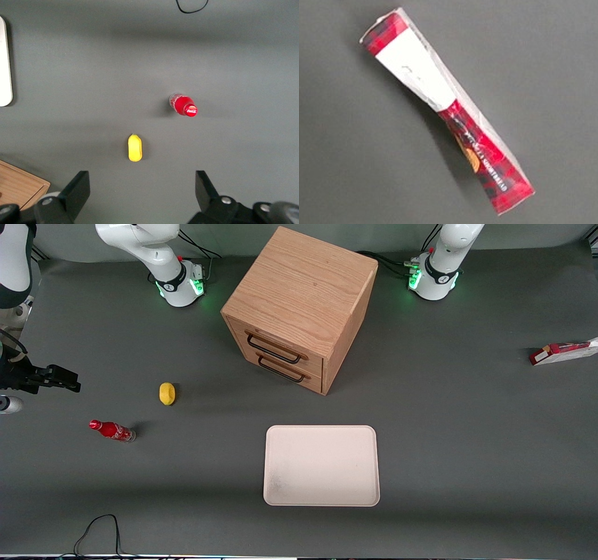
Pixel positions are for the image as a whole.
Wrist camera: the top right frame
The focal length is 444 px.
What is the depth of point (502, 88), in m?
0.497
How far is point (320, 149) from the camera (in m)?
0.515
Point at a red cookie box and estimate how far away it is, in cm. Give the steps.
Location: (446, 111)
Edge pixels: (376, 19), (520, 202)
Span in pixels = √((520 - 376)² + (202 - 19)²) = 233 px
Real span ≈ 21.4 cm
Depth = focal length × real span / span in pixels = 444 × 21.4 / 233 = 40.8 cm
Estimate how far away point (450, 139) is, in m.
0.513
